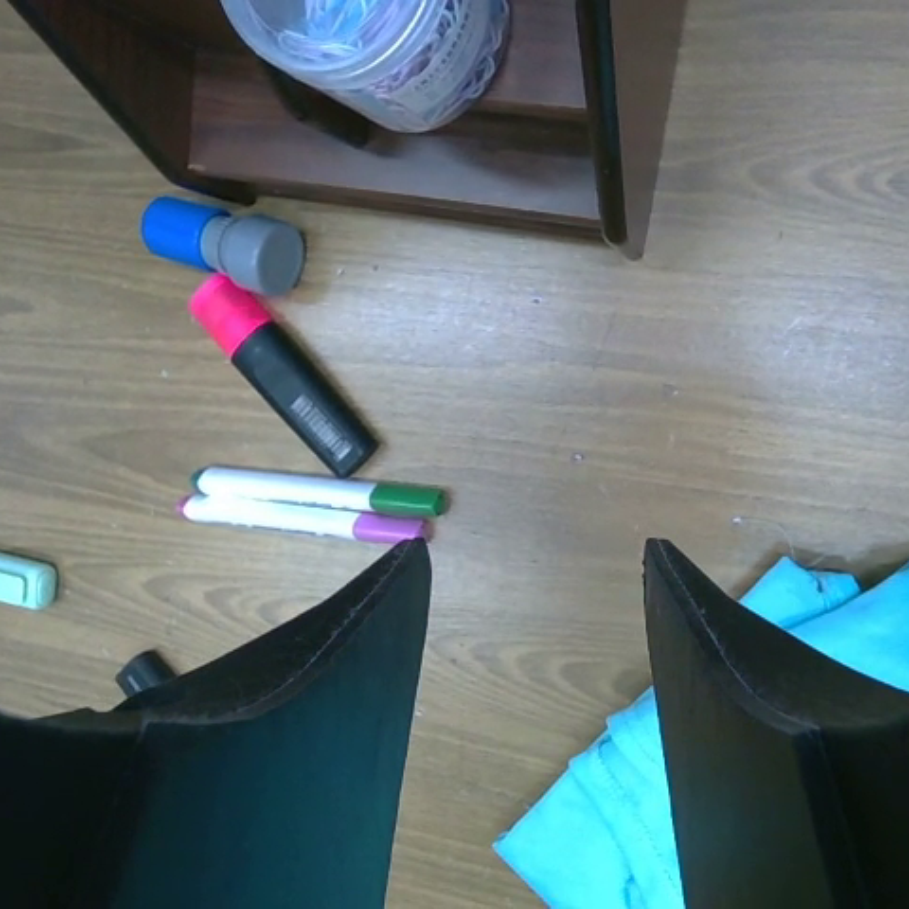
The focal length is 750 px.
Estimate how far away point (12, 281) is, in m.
0.37
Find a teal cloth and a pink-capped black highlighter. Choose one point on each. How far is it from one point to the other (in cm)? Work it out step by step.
Teal cloth: pixel (593, 847), depth: about 31.5 cm
Pink-capped black highlighter: pixel (237, 320), depth: about 32.4 cm
Difference in the image plane: about 27.4 cm
Depth difference = 32.4 - 31.5 = 0.9 cm
Straight-line distance = sqrt(difference in the image plane^2 + depth difference^2) = sqrt(27.4^2 + 0.9^2) = 27.4 cm
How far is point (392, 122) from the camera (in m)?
0.21
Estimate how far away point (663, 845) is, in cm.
30.3
